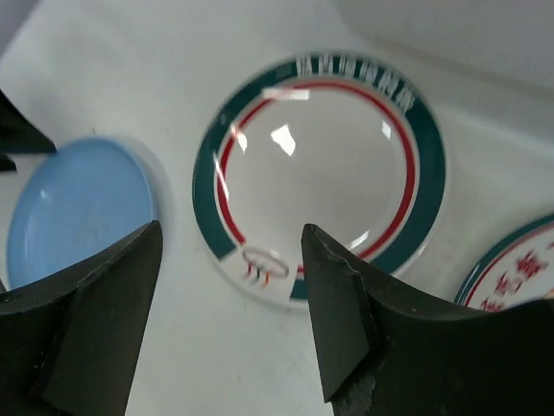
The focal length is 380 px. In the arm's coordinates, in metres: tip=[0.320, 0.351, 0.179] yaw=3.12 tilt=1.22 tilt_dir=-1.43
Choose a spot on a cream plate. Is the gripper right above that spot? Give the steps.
Cream plate: pixel (328, 142)
Where the gripper would land: (324, 268)
Offset right in the image ≈ 0.011 m
Offset up in the image ≈ 0.098 m
Image right, in the arm's axes = (cos(yaw), sin(yaw)) = (cos(3.12), sin(3.12)) = (-1.000, 0.022)
Image up, in the arm's axes = (-sin(yaw), cos(yaw)) = (-0.022, -1.000)
Move = offset right × image right + offset up × image up = 0.011 × (-1.000, 0.022) + 0.098 × (-0.022, -1.000) = (-0.013, -0.098) m
Target = tip + move = (0.320, 0.351) + (-0.013, -0.098) = (0.307, 0.253) m
Distance to move = √((-0.013)² + (-0.098)²) = 0.099 m
Lined up (within 0.02 m)? 0.099 ≥ 0.02, so no
